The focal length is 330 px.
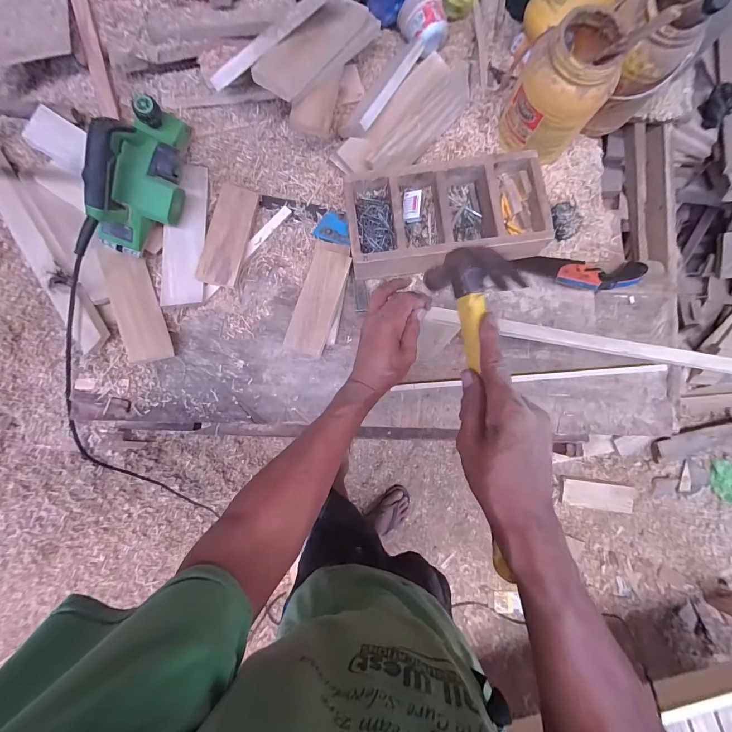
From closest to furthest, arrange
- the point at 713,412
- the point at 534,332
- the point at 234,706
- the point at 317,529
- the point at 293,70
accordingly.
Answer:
1. the point at 234,706
2. the point at 534,332
3. the point at 293,70
4. the point at 317,529
5. the point at 713,412

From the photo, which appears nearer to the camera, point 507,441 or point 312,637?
point 507,441

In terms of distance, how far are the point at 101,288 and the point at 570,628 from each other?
2.699 feet

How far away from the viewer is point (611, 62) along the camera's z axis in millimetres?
531

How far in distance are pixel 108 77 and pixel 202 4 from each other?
0.22m

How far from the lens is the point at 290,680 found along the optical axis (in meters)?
0.28

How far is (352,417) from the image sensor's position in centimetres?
41.2

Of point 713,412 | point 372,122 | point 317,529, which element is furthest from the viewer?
point 713,412

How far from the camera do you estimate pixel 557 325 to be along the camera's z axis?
692mm

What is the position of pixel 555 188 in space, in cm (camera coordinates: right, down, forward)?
(41.6, -38.9, 73.1)

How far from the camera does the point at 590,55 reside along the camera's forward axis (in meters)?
0.59

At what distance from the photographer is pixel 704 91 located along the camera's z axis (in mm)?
905

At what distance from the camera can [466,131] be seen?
0.71 meters

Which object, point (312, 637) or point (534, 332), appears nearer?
point (312, 637)

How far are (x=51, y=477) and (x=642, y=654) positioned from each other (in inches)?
80.56

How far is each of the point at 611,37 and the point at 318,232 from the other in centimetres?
58.7

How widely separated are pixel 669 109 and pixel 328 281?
86.1 cm

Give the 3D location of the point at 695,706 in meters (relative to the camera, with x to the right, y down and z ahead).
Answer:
(0.921, 0.952, 0.933)

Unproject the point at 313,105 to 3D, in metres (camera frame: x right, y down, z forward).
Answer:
(-0.094, -0.470, 0.603)

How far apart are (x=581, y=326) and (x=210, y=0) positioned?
940mm

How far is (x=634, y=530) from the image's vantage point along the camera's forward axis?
1338 mm

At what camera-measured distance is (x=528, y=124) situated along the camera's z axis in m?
0.64

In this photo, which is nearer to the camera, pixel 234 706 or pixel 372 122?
pixel 234 706
